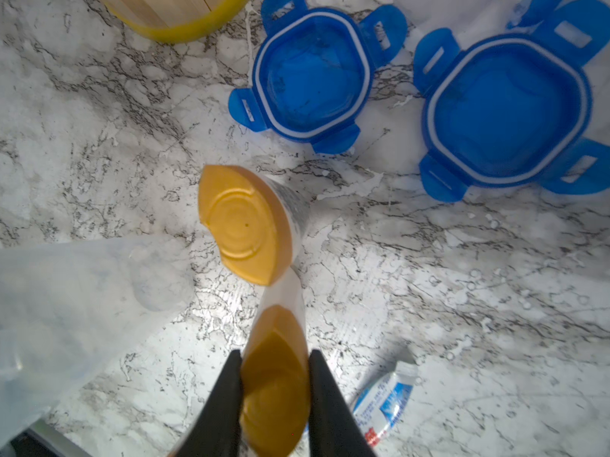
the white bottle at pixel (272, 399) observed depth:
75 mm.
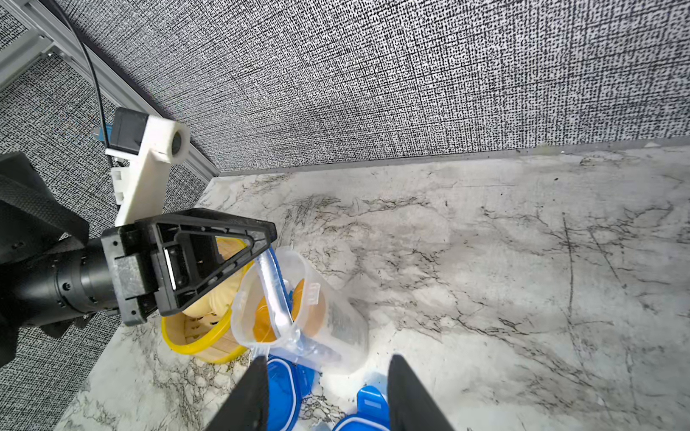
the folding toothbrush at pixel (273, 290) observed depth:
220 mm.
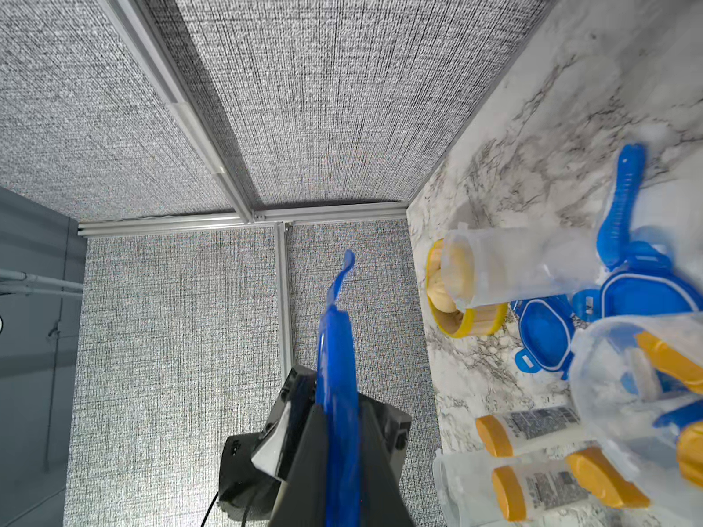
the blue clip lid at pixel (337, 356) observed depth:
90 mm.
